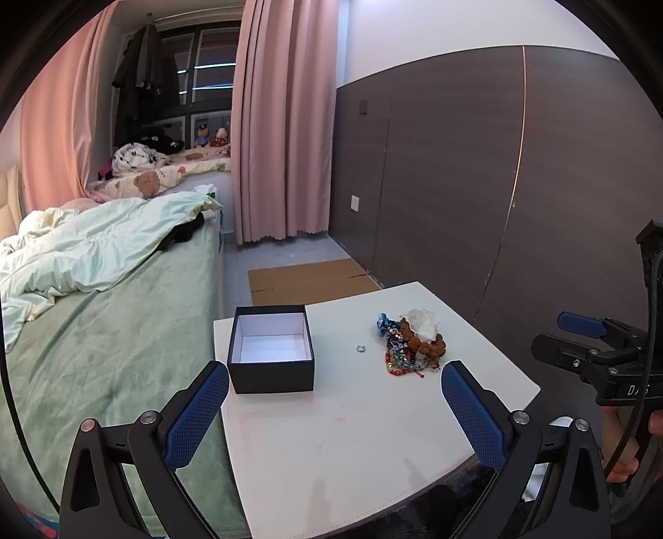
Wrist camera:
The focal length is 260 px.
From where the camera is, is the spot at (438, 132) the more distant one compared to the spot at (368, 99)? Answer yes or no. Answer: No
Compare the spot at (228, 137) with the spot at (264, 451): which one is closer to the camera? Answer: The spot at (264, 451)
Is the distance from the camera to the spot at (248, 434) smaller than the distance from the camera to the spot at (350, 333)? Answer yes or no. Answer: Yes
